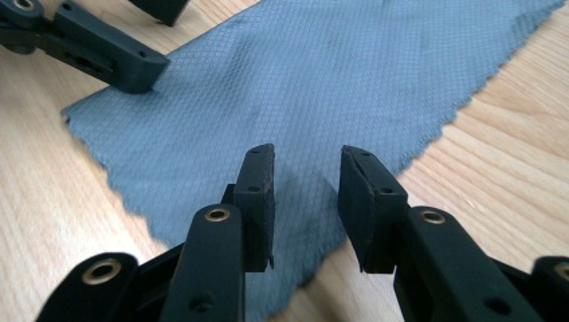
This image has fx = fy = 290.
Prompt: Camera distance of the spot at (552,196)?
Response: 4.5 inches

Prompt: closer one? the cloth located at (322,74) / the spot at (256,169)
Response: The spot at (256,169)

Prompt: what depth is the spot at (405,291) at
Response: 2.5 inches

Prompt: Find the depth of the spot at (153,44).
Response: 6.1 inches

